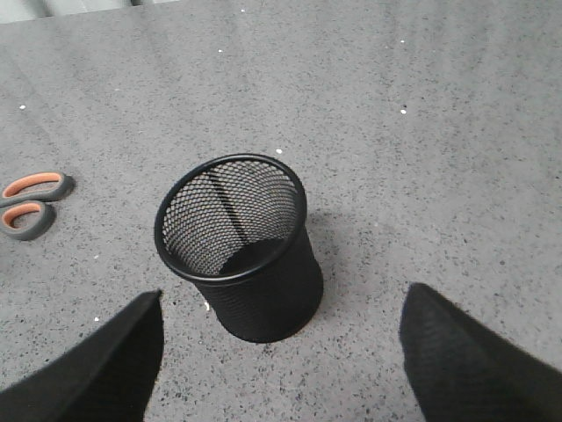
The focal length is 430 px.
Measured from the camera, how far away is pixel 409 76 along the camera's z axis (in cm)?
42.7

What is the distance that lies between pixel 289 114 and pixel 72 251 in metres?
0.23

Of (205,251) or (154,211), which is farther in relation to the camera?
(154,211)

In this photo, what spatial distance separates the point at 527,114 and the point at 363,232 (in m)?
0.18

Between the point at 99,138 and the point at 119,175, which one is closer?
the point at 119,175

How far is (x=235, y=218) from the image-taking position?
0.31 metres

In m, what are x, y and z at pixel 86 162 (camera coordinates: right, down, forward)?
(-0.204, -0.041, 0.446)

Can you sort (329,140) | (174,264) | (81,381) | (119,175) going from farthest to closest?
(119,175), (329,140), (174,264), (81,381)

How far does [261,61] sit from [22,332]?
352mm

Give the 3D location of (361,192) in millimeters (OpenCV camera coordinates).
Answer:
(63, -7, 350)

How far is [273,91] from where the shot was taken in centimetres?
45.6

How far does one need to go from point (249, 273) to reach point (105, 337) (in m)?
0.14

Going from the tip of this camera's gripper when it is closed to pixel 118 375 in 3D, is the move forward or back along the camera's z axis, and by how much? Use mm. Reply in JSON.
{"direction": "back", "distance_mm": 33}

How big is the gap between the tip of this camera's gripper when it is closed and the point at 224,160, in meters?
0.17

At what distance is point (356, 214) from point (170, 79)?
299 mm

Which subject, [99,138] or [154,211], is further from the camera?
[99,138]

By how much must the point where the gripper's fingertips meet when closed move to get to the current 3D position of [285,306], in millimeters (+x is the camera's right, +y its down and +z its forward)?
(0, 32, 146)

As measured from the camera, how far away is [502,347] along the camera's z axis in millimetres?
81

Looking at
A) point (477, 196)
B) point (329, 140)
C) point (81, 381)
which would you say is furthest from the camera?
point (329, 140)

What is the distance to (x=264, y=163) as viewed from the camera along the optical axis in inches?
10.41

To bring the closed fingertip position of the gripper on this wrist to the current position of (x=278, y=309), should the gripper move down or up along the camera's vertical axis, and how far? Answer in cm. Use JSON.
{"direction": "down", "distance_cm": 3.4}

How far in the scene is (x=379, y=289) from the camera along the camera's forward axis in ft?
0.97

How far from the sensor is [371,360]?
267 mm

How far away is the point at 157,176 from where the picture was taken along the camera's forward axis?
1.348 ft

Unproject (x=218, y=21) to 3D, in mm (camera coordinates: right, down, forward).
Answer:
(-88, -238, 572)

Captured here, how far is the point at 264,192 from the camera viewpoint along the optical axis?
28.9 centimetres

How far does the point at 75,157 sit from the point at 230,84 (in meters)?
0.18
